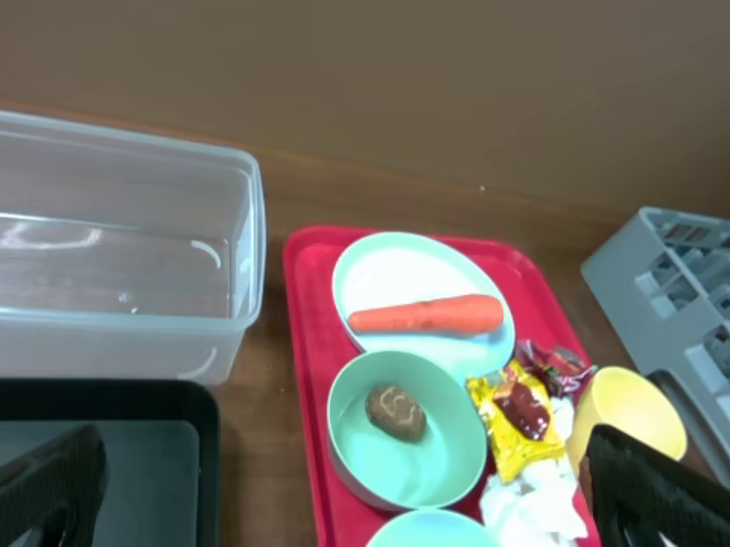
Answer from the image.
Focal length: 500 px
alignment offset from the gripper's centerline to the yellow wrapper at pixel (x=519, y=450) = 11.8 cm right, 18.6 cm down
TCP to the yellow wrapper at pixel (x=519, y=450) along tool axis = 18.1 cm
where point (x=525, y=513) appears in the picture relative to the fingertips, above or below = below
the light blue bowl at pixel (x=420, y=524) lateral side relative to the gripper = right
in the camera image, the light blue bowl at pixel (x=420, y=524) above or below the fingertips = below
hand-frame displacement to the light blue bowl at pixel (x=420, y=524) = 4.6 cm right, 20.7 cm down, 13.9 cm forward
